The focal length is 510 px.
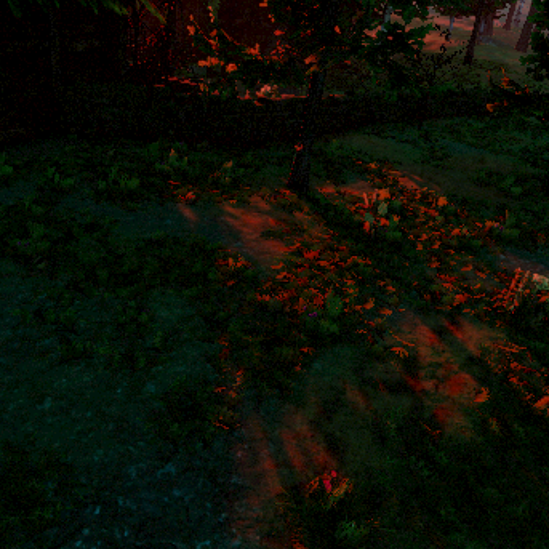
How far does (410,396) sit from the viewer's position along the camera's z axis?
5751mm

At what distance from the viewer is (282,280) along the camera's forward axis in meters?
7.16

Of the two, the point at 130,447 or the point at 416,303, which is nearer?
the point at 130,447

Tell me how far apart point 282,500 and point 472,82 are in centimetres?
3028

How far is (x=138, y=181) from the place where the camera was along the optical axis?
9.07m

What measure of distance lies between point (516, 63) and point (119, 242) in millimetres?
37480

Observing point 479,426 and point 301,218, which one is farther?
point 301,218

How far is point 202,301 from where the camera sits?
636 cm

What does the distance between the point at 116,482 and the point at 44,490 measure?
0.52 meters

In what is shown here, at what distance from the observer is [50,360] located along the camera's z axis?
17.0 feet

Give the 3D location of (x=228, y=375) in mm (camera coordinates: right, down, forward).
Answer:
(-484, 1015, 5492)

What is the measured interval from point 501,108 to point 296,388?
8.64 metres

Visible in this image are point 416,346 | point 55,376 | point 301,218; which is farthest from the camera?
point 301,218

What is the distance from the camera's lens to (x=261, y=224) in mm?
8612

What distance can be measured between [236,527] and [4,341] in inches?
119

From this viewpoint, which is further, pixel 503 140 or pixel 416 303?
pixel 503 140

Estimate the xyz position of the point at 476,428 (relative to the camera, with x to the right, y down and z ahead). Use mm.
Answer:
(2102, 1563, 5605)

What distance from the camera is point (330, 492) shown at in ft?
14.5

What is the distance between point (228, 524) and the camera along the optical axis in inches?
163

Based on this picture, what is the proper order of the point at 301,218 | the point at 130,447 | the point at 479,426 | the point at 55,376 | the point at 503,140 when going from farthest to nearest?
the point at 503,140 > the point at 301,218 > the point at 479,426 > the point at 55,376 > the point at 130,447

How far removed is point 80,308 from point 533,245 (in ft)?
25.6

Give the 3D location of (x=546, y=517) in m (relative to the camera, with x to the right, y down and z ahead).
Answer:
(2.41, 2.11, 4.86)

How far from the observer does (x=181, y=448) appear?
4604 mm
